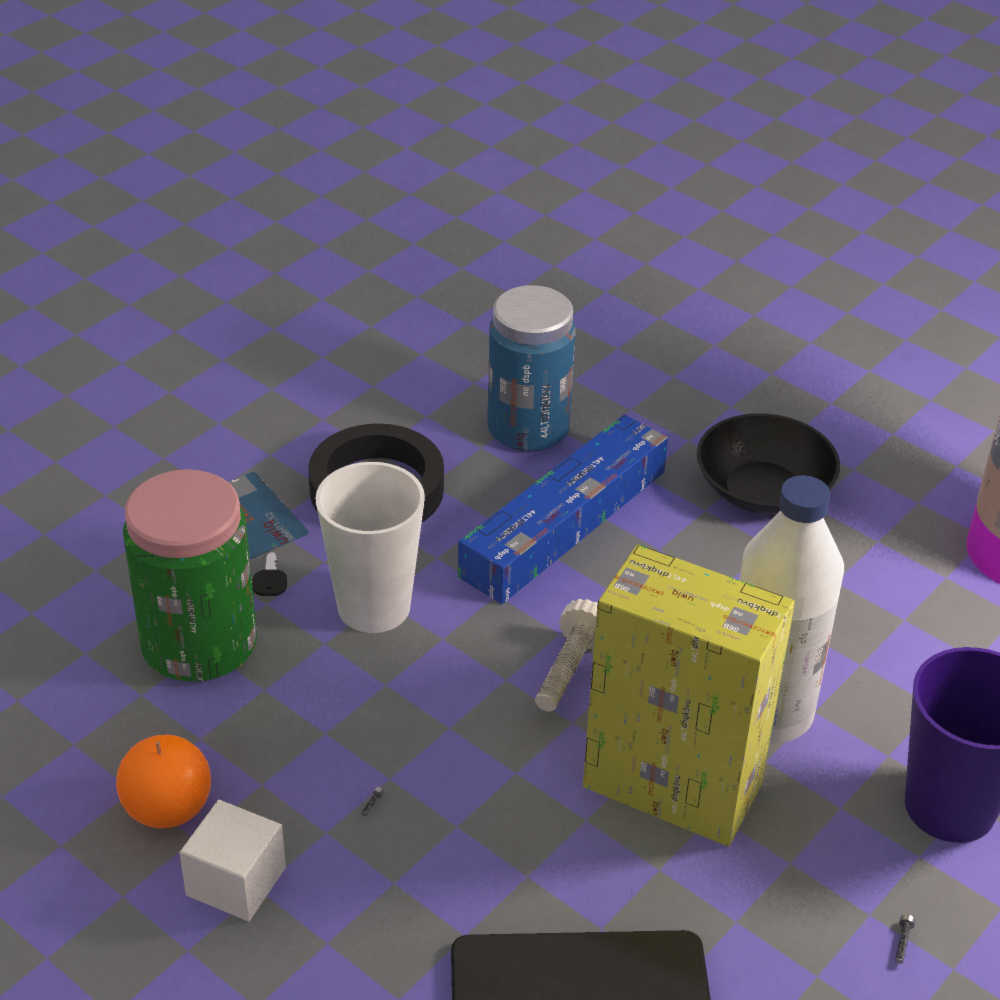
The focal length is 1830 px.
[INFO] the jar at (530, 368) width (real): 0.06 m
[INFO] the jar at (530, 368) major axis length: 0.13 m
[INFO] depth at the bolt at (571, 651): 1.27 m
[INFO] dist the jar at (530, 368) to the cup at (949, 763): 0.46 m
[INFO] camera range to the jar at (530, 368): 1.40 m
